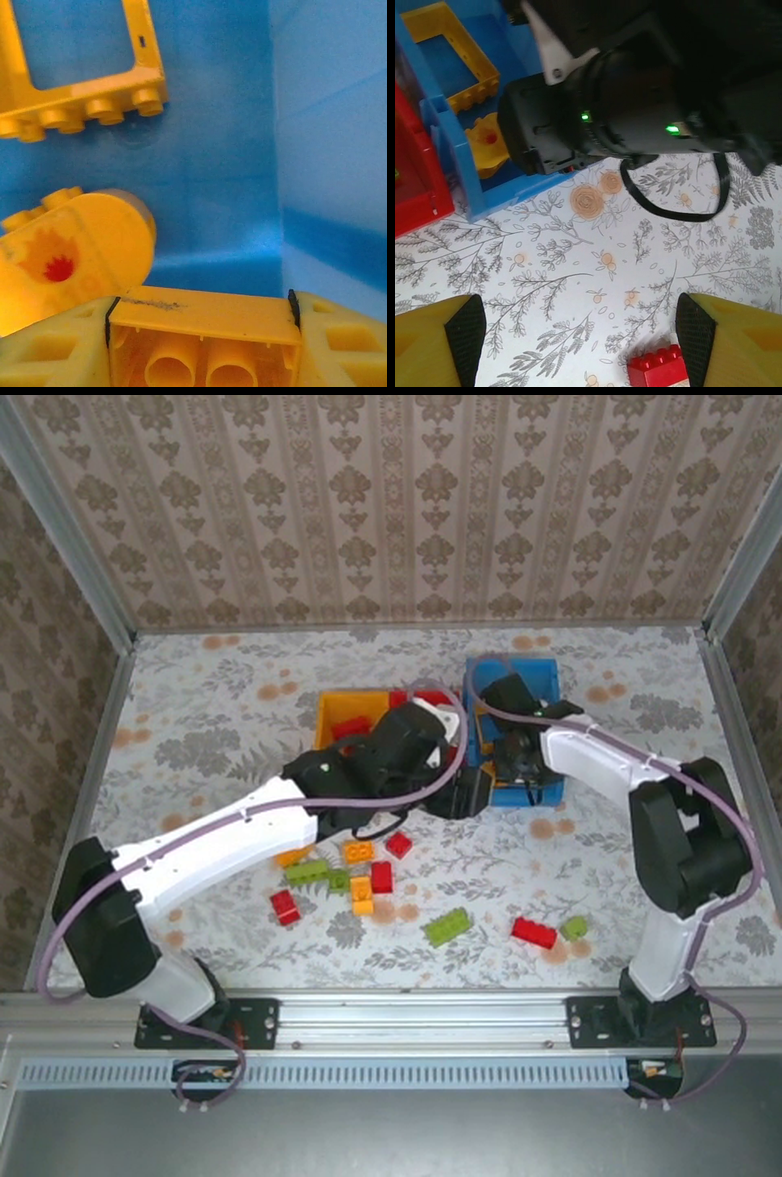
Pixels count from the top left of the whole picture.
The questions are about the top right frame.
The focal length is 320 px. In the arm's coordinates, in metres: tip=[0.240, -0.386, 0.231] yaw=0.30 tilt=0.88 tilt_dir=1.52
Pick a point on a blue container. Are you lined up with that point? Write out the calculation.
Blue container: pixel (435, 105)
Going straight down, the gripper lands at: (488, 311)
Gap right in the picture ≈ -0.058 m
Gap up in the picture ≈ 0.127 m
Picture right, in the arm's axes = (cos(yaw), sin(yaw)) = (cos(0.30), sin(0.30)) = (0.955, 0.296)
Picture up, in the arm's axes = (-sin(yaw), cos(yaw)) = (-0.296, 0.955)
Move = gap right * picture right + gap up * picture up = -0.058 * (0.955, 0.296) + 0.127 * (-0.296, 0.955) = (-0.093, 0.104) m
Goal = tip + move = (0.240, -0.386) + (-0.093, 0.104) = (0.147, -0.282) m
Length of the move = sqrt((-0.093)^2 + 0.104^2) = 0.140 m
Lined up (within 0.02 m)? 0.140 >= 0.02, so no
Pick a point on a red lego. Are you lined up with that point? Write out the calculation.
Red lego: pixel (660, 367)
Going straight down, the gripper lands at: (488, 311)
Gap right in the picture ≈ 0.156 m
Gap up in the picture ≈ -0.051 m
Picture right, in the arm's axes = (cos(yaw), sin(yaw)) = (cos(0.30), sin(0.30)) = (0.955, 0.296)
Picture up, in the arm's axes = (-sin(yaw), cos(yaw)) = (-0.296, 0.955)
Move = gap right * picture right + gap up * picture up = 0.156 * (0.955, 0.296) + (-0.051) * (-0.296, 0.955) = (0.164, -0.003) m
Goal = tip + move = (0.240, -0.386) + (0.164, -0.003) = (0.404, -0.389) m
Length of the move = sqrt(0.164^2 + (-0.003)^2) = 0.164 m
Lined up (within 0.02 m)? 0.164 >= 0.02, so no
